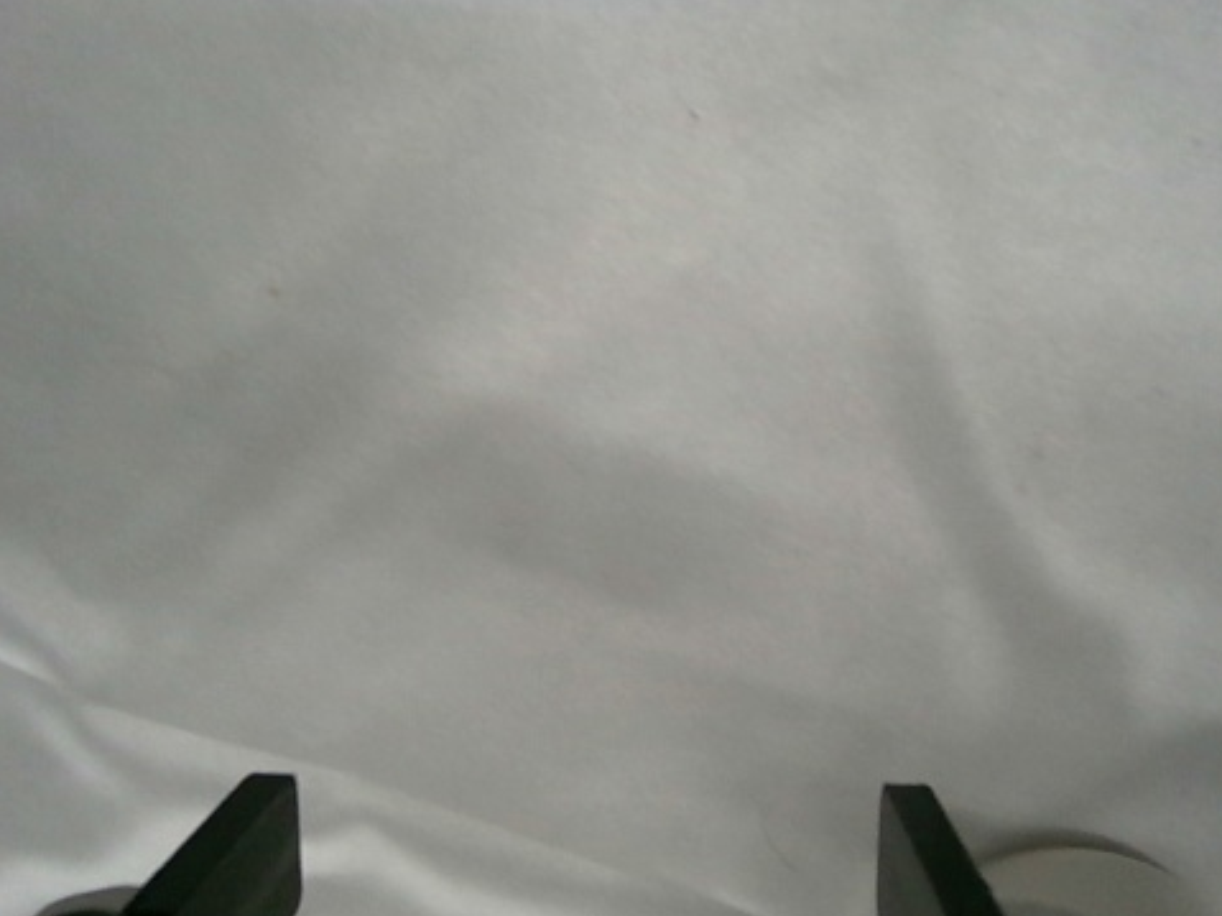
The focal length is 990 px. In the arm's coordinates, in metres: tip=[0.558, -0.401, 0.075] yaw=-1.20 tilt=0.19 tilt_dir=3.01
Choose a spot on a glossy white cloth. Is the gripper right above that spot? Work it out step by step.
Glossy white cloth: at (603, 353)
Going straight down, the gripper lands at: (639, 631)
Gap right in the image ~ -0.006 m
Gap up in the image ~ 0.068 m
Image right, in the arm's axes = (cos(yaw), sin(yaw)) = (cos(-1.20), sin(-1.20)) = (0.362, -0.932)
Image up, in the arm's axes = (-sin(yaw), cos(yaw)) = (0.932, 0.362)
Move = gap right * image right + gap up * image up = -0.006 * (0.362, -0.932) + 0.068 * (0.932, 0.362) = (0.061, 0.030) m
Target = tip + move = (0.558, -0.401) + (0.061, 0.030) = (0.619, -0.371) m
Length of the move = sqrt(0.061**2 + 0.030**2) = 0.068 m
Lined up (within 0.02 m)? 0.068 >= 0.02, so no
